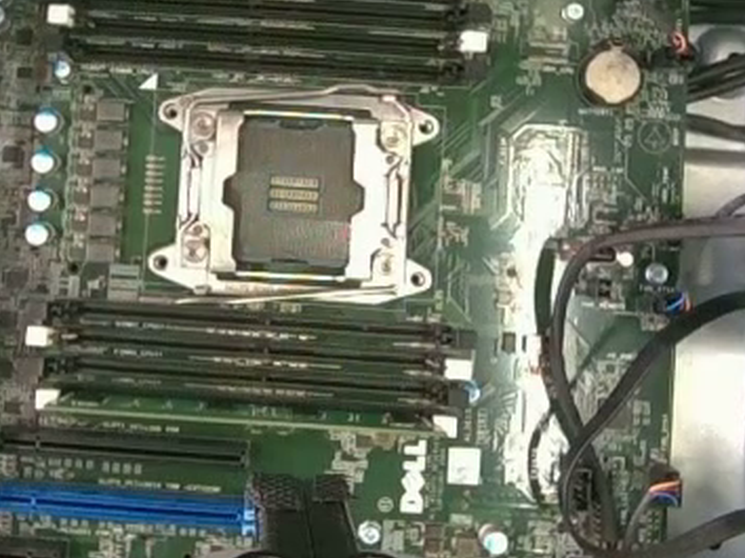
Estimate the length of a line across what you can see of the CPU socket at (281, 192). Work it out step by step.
Actual size ≈ 8.3 cm
Opposite edges: (179, 187), (406, 199)
Size in the image = √((406 − 179)² + (199 − 187)²) = 227 px
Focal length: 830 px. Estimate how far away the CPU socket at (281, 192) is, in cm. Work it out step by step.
Distance = focal length × actual size ÷ size in the image = 830 × 8.3 ÷ 227 = 30.3 cm
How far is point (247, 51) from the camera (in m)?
0.31
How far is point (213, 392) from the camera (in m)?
0.30
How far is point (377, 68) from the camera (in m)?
0.30
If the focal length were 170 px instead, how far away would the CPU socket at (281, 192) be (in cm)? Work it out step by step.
Distance = focal length × actual size ÷ size in the image = 170 × 8.3 ÷ 227 = 6.2 cm
